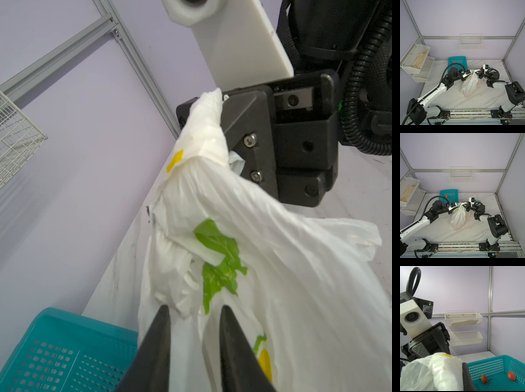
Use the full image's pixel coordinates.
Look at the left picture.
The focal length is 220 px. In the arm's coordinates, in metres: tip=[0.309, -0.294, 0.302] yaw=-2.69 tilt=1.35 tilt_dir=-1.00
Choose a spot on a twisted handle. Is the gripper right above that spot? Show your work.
Twisted handle: at (206, 135)
Spot straight below the gripper: (194, 320)
Error right in the image ≈ 0.032 m
Error up in the image ≈ 0.039 m
Image right, in the arm's axes = (cos(yaw), sin(yaw)) = (cos(-2.69), sin(-2.69)) = (-0.900, -0.436)
Image up, in the arm's axes = (-sin(yaw), cos(yaw)) = (0.436, -0.900)
Move = error right * image right + error up * image up = 0.032 * (-0.900, -0.436) + 0.039 * (0.436, -0.900) = (-0.012, -0.049) m
New position = tip + move = (0.309, -0.294) + (-0.012, -0.049) = (0.297, -0.343) m
Distance to move = sqrt((-0.012)^2 + (-0.049)^2) = 0.050 m
Lined up (within 0.02 m)? 0.050 >= 0.02, so no
